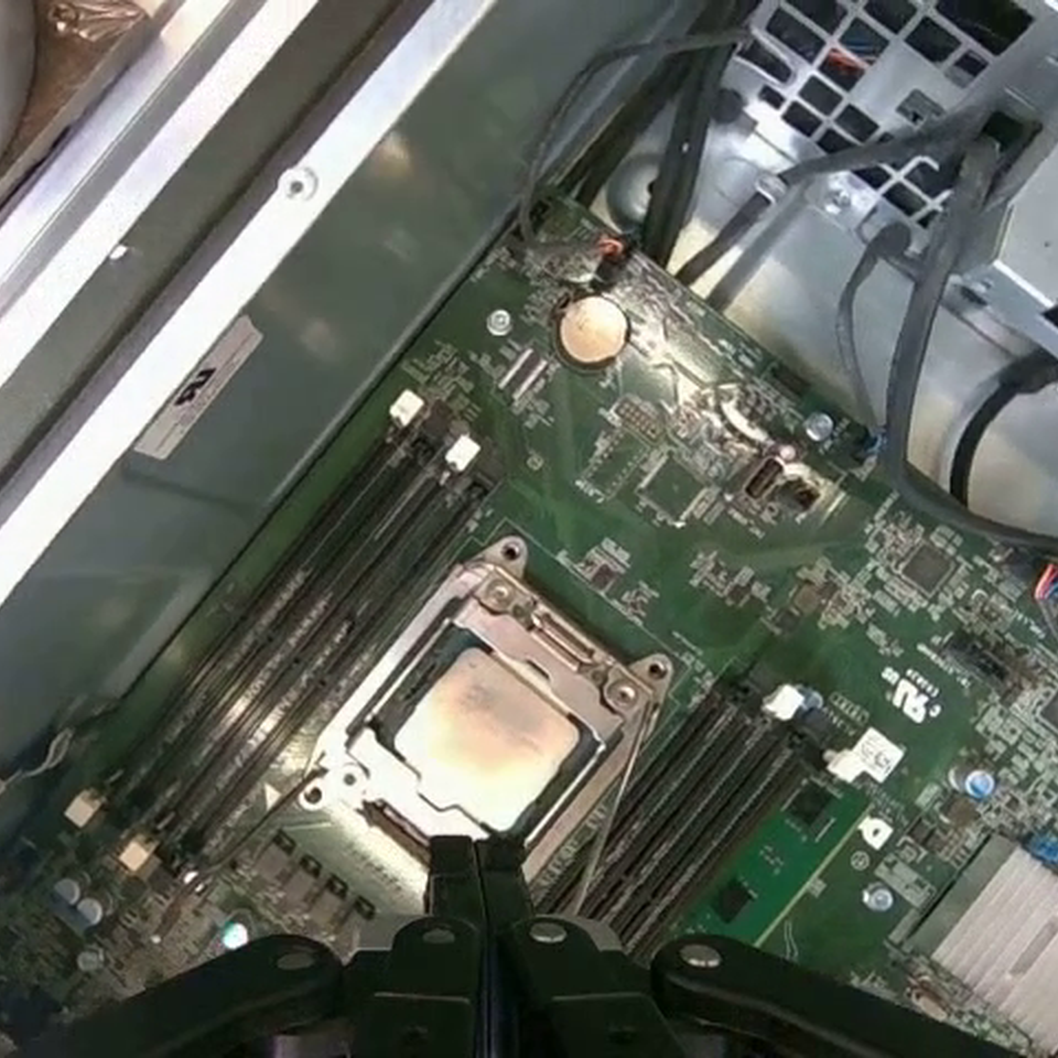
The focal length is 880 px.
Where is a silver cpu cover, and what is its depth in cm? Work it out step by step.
Location: (494, 721)
Endpoints: (401, 837), (574, 626)
Apparent span = √((574 - 401)² + (837 - 626)²) = 273 px
True span ≈ 8.0 cm
Depth = focal length · true span / apparent span = 880 · 8.0 / 273 = 25.8 cm
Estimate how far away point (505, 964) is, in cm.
11.3
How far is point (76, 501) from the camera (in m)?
0.117
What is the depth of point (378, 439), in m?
0.261
